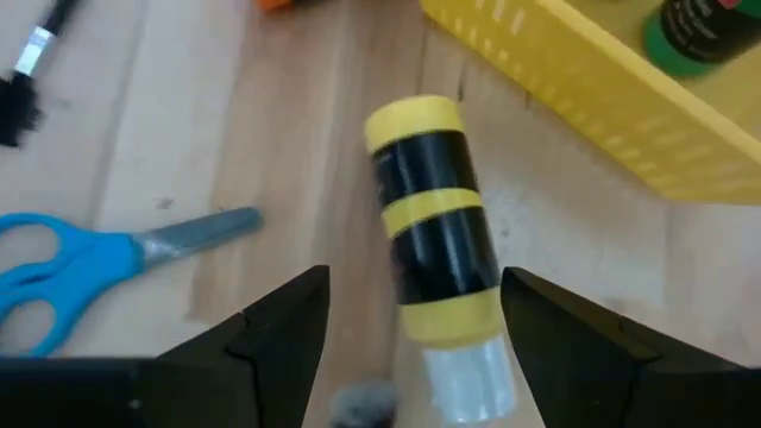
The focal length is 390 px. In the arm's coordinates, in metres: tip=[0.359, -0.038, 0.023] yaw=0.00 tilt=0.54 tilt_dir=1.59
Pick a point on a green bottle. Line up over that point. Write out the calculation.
Green bottle: pixel (702, 31)
Where the gripper would land: (416, 281)
Offset right in the picture ≈ 0.098 m
Offset up in the picture ≈ 0.083 m
Picture right, in the arm's axes = (cos(yaw), sin(yaw)) = (cos(0.00), sin(0.00)) = (1.000, 0.000)
Picture up, in the arm's axes = (-sin(yaw), cos(yaw)) = (0.000, 1.000)
Move = offset right * picture right + offset up * picture up = 0.098 * (1.000, 0.000) + 0.083 * (0.000, 1.000) = (0.098, 0.083) m
Goal = tip + move = (0.359, -0.038) + (0.098, 0.083) = (0.457, 0.045) m
Distance to move = sqrt(0.098^2 + 0.083^2) = 0.128 m
Lined up before moving (within 0.02 m)? 0.128 >= 0.02, so no
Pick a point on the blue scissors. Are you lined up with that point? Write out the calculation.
Blue scissors: pixel (101, 259)
Where the gripper would land: (416, 281)
Offset right in the picture ≈ -0.114 m
Offset up in the picture ≈ 0.008 m
Picture right, in the arm's axes = (cos(yaw), sin(yaw)) = (cos(0.00), sin(0.00)) = (1.000, 0.000)
Picture up, in the arm's axes = (-sin(yaw), cos(yaw)) = (0.000, 1.000)
Move = offset right * picture right + offset up * picture up = -0.114 * (1.000, 0.000) + 0.008 * (0.000, 1.000) = (-0.114, 0.008) m
Goal = tip + move = (0.359, -0.038) + (-0.114, 0.008) = (0.245, -0.030) m
Distance to move = sqrt((-0.114)^2 + 0.008^2) = 0.114 m
Lined up (within 0.02 m)? 0.114 >= 0.02, so no
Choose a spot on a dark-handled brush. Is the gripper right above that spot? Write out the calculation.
Dark-handled brush: pixel (19, 112)
Where the gripper would land: (416, 281)
Offset right in the picture ≈ -0.157 m
Offset up in the picture ≈ 0.068 m
Picture right, in the arm's axes = (cos(yaw), sin(yaw)) = (cos(0.00), sin(0.00)) = (1.000, 0.000)
Picture up, in the arm's axes = (-sin(yaw), cos(yaw)) = (0.000, 1.000)
Move = offset right * picture right + offset up * picture up = -0.157 * (1.000, 0.000) + 0.068 * (0.000, 1.000) = (-0.157, 0.068) m
Goal = tip + move = (0.359, -0.038) + (-0.157, 0.068) = (0.202, 0.030) m
Distance to move = sqrt((-0.157)^2 + 0.068^2) = 0.171 m
Lined up (within 0.02 m)? 0.171 >= 0.02, so no
